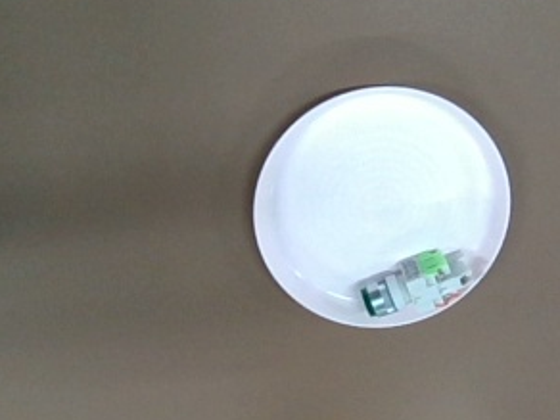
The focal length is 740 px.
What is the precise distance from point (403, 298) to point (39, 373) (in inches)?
11.38

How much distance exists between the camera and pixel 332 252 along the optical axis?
555mm

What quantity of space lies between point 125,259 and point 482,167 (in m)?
0.27

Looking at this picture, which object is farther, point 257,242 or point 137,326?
point 137,326

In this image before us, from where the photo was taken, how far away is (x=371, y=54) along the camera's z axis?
1.660 ft

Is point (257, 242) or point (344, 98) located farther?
point (257, 242)

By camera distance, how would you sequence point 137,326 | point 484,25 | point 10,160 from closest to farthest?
1. point 484,25
2. point 10,160
3. point 137,326

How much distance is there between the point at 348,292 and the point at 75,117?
8.79 inches

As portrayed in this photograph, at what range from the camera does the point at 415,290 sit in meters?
0.54

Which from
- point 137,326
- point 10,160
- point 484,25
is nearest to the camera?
point 484,25

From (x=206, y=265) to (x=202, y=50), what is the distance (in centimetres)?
15.4

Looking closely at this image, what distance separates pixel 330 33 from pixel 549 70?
5.99 inches

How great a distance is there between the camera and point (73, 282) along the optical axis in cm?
56.9

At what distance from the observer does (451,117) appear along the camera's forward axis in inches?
20.20

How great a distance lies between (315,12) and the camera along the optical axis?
49.7cm

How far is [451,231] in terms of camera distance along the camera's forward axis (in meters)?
0.55

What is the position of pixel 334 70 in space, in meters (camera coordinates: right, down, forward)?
(0.038, -0.092, 0.510)

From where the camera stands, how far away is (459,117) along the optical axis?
51.0 centimetres

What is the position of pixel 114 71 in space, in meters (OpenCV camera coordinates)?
(-0.103, -0.086, 0.513)

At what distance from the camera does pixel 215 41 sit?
0.51 metres

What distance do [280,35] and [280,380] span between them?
0.27m

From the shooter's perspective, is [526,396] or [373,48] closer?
[373,48]

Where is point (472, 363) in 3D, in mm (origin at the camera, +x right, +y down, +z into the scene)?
(161, 128, 598)
